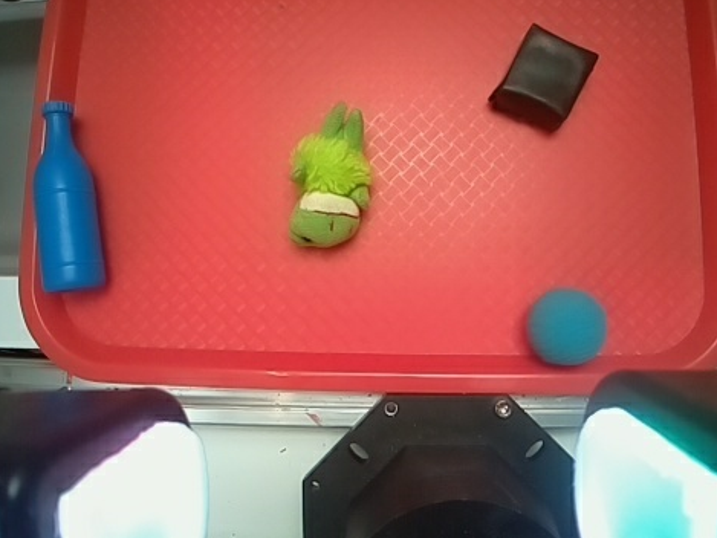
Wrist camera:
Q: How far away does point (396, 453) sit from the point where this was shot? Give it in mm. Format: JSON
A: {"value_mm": 269}
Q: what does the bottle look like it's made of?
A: plastic, by the look of it
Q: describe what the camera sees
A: A red tray holding a blue bottle, a fuzzy green toy, a dark square packet-like item and a blue ball, with parts of the gripper at the bottom edge.
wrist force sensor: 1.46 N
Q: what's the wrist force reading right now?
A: The wrist force sensor reads 1.46 N.
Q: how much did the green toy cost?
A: I can't tell its price from a photo.
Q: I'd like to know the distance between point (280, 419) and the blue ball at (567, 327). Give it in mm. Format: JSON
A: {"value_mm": 163}
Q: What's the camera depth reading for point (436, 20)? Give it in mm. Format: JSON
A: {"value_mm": 287}
